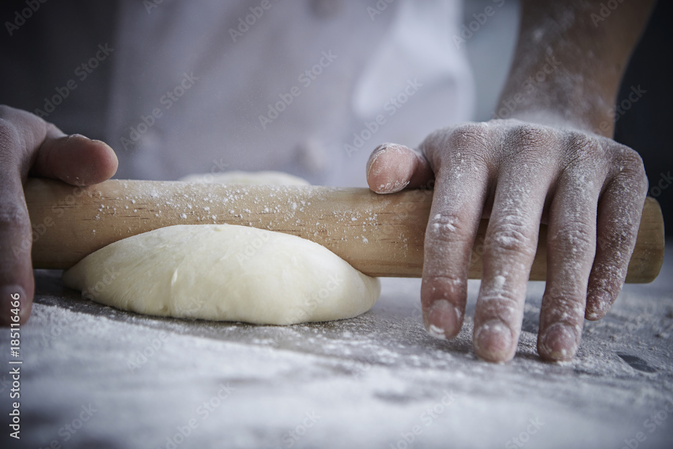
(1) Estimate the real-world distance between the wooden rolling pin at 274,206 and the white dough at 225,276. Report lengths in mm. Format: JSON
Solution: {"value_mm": 53}
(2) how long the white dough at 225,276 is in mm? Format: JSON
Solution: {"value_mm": 163}
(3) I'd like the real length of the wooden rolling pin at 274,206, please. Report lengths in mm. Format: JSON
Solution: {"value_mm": 368}
